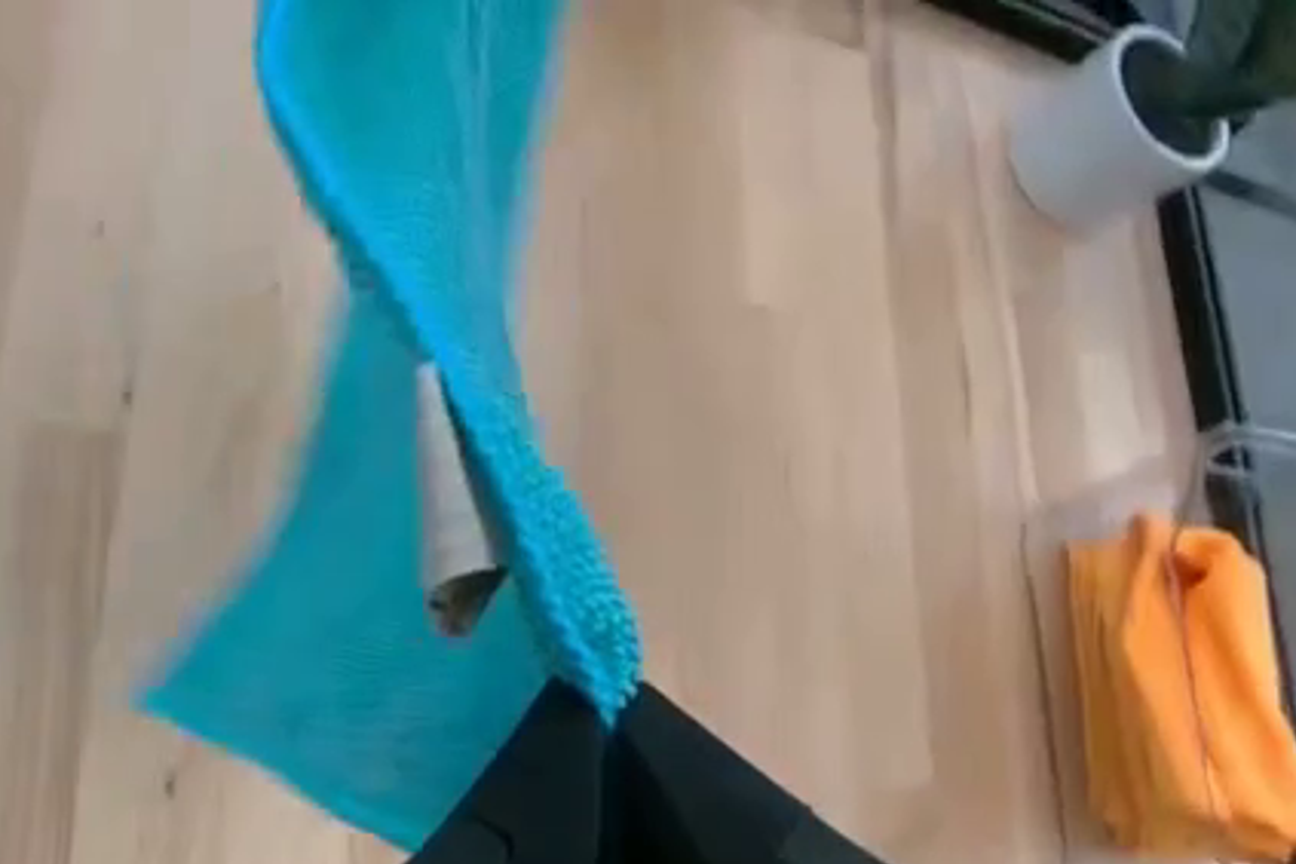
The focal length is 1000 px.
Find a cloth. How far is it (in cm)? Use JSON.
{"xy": [1199, 770], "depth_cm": 44.3}
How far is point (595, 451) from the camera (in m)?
0.449
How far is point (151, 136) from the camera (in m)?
0.404
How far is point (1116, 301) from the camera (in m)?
0.625
